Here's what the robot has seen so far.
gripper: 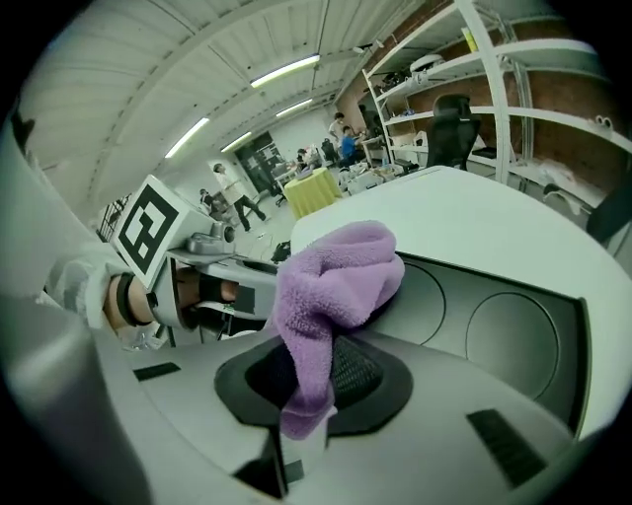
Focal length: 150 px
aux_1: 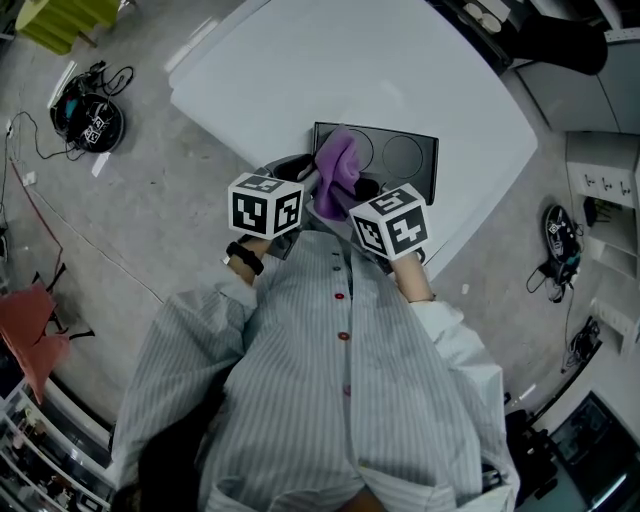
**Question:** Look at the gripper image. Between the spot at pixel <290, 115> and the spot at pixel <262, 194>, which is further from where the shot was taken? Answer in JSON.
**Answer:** {"answer": "spot at pixel <262, 194>"}

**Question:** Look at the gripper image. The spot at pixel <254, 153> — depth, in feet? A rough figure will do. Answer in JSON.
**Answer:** {"answer_ft": 15}

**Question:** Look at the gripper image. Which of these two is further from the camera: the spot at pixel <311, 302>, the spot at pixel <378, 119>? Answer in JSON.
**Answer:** {"answer": "spot at pixel <378, 119>"}

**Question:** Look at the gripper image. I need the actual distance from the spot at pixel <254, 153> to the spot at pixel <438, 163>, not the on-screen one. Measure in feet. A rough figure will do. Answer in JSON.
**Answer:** {"answer_ft": 19}

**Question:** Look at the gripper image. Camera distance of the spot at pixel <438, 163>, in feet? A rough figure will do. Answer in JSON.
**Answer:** {"answer_ft": 3}

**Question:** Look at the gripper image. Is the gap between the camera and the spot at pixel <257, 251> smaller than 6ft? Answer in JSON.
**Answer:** {"answer": false}

